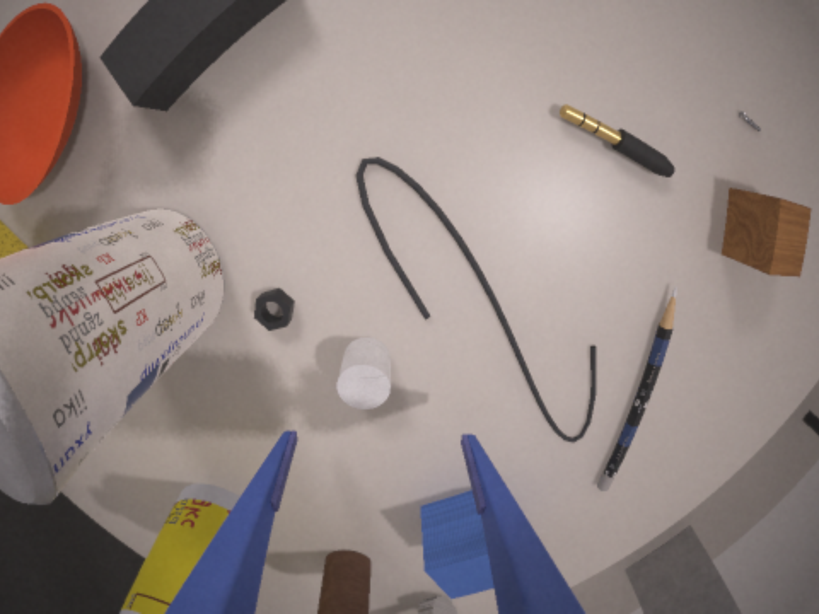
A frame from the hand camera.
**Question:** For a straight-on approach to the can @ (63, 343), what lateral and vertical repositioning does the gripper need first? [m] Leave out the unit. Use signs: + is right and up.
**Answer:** (-0.074, 0.076)

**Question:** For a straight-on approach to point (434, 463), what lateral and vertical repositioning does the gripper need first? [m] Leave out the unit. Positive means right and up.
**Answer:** (0.031, -0.049)

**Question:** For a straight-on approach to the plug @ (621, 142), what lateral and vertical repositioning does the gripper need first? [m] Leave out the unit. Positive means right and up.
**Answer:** (0.104, 0.127)

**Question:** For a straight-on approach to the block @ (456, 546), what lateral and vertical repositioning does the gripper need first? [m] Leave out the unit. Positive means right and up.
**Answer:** (0.042, -0.081)

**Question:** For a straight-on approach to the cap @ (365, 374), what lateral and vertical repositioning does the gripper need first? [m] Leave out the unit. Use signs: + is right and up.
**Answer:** (-0.005, 0.028)

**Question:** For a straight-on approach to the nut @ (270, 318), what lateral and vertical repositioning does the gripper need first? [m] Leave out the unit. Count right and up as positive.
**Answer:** (-0.049, 0.043)

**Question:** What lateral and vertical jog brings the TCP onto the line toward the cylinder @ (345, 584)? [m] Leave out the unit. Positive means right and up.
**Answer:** (-0.025, -0.147)

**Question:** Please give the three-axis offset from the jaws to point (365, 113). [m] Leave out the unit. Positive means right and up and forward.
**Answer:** (-0.005, 0.130, 0.034)

